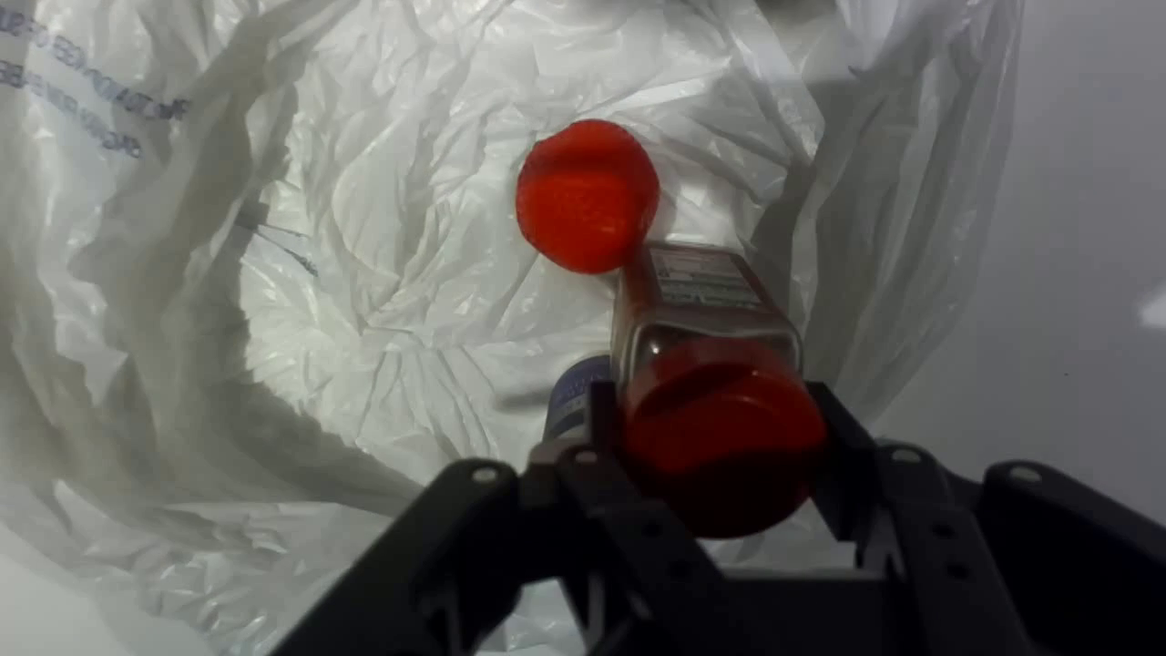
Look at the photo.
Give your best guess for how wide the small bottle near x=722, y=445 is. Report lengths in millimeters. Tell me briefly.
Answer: The small bottle near x=722, y=445: about 37 millimetres.
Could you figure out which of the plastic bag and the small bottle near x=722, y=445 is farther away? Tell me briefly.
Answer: The plastic bag is the farther one.
